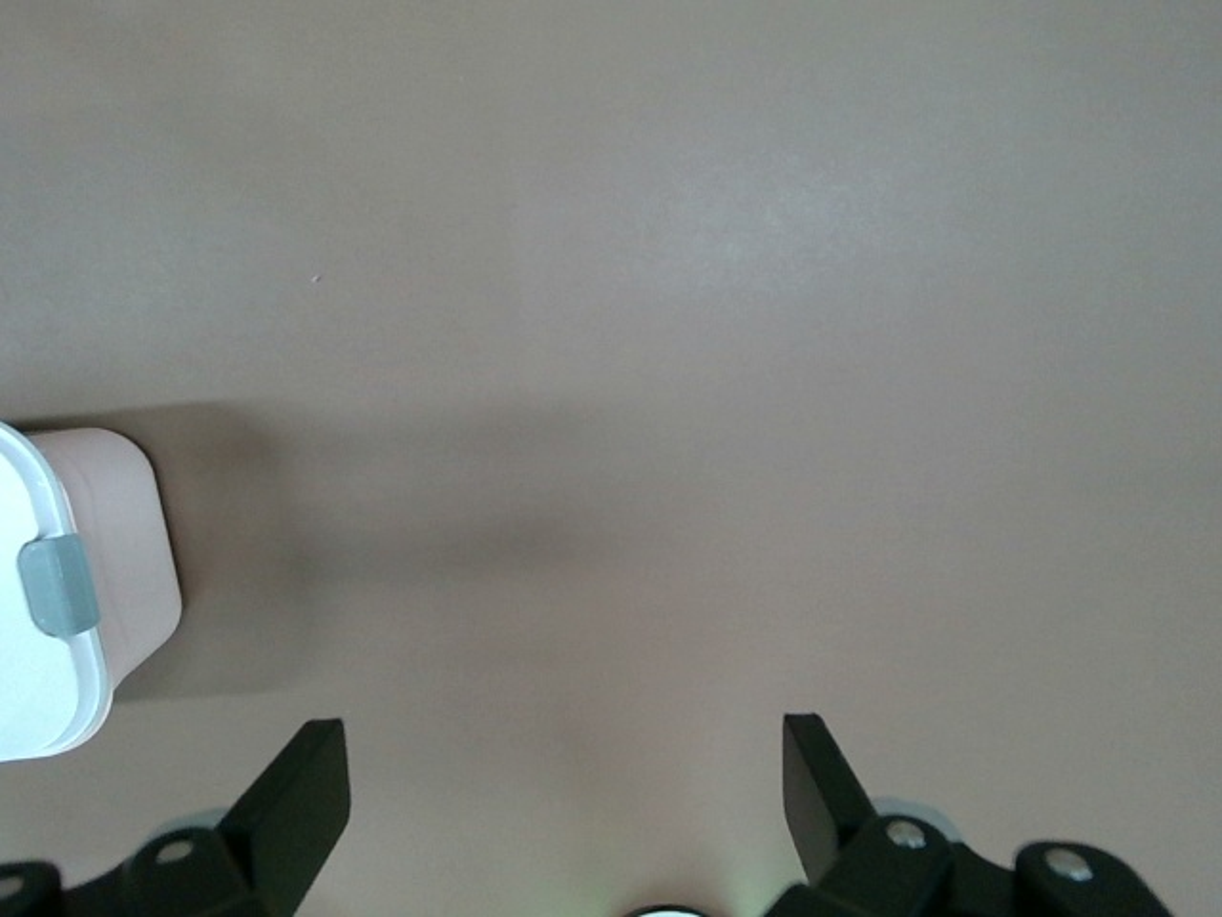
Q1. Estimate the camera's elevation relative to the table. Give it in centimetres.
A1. 58.7

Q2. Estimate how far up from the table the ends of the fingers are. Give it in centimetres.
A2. 44.1

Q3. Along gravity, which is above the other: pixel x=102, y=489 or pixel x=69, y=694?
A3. pixel x=69, y=694

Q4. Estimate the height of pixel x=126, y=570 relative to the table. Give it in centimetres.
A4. 8.6

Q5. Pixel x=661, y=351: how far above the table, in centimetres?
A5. 0.0

